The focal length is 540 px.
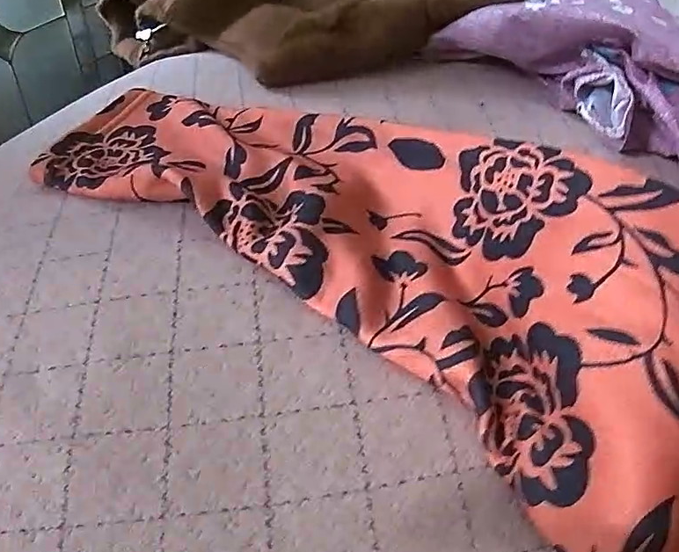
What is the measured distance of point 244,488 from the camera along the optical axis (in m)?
0.167

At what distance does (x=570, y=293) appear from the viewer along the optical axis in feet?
0.646

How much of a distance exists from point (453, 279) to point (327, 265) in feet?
0.183

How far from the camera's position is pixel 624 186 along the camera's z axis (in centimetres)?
21.3

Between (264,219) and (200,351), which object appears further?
(264,219)

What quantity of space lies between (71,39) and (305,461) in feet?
2.535

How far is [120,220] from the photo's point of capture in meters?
0.268

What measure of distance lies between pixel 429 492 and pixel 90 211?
0.733ft

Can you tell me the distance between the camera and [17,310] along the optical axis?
215 mm

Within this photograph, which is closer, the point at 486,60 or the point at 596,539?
the point at 596,539

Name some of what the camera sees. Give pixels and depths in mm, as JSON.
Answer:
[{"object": "quilted bed", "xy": [113, 489], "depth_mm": 159}, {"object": "orange floral garment", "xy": [536, 313], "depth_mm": 202}]

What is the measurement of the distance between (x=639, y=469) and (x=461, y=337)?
0.086 m

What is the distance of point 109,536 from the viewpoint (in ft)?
0.478

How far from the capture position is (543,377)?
186 millimetres

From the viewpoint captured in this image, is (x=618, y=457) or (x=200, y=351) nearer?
(x=618, y=457)

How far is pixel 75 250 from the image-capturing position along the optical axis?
249 mm

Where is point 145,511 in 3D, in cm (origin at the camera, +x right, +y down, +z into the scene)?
(-6.2, 7.6, 15.5)

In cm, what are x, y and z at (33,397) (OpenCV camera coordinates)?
(-11.8, 4.4, 18.1)
